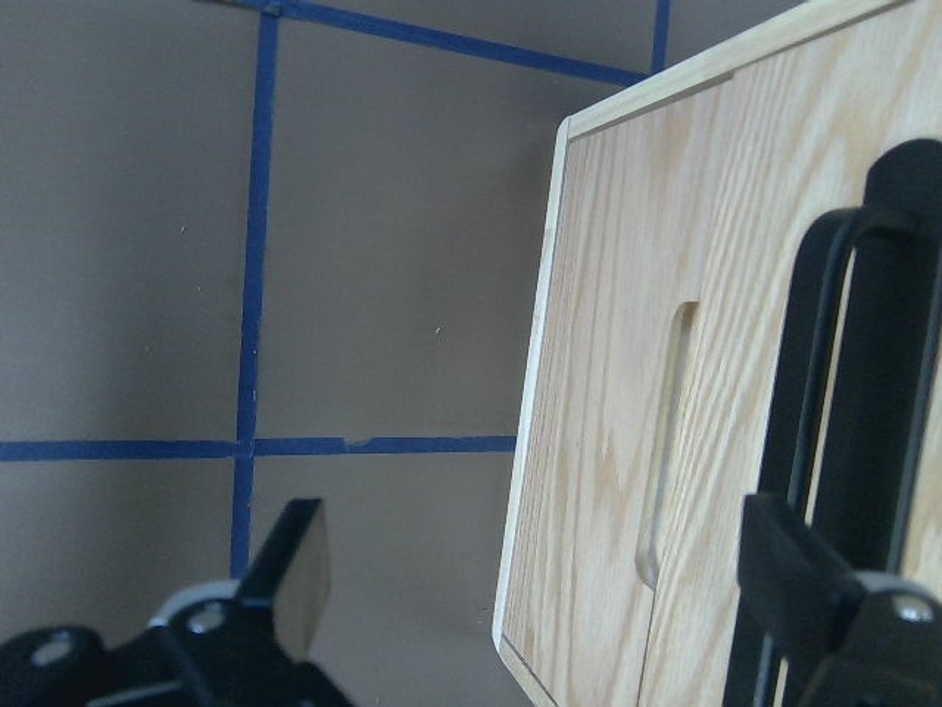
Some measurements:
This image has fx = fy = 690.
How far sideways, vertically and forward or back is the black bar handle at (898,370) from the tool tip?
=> Right by 3.8 in, up by 1.1 in and forward by 1.1 in.
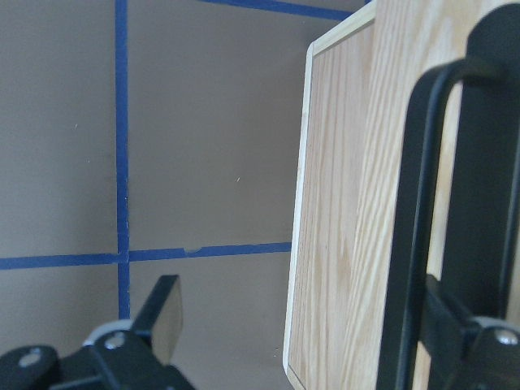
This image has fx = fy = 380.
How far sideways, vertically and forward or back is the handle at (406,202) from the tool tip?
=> Right by 1.5 in, up by 1.6 in and back by 0.7 in.
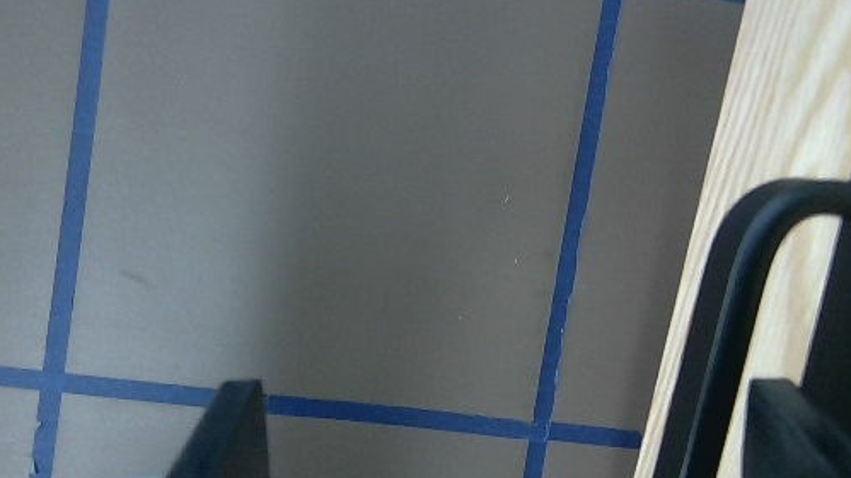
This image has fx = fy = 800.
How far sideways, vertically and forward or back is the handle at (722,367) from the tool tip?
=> Right by 1.5 in, up by 0.6 in and back by 0.6 in.
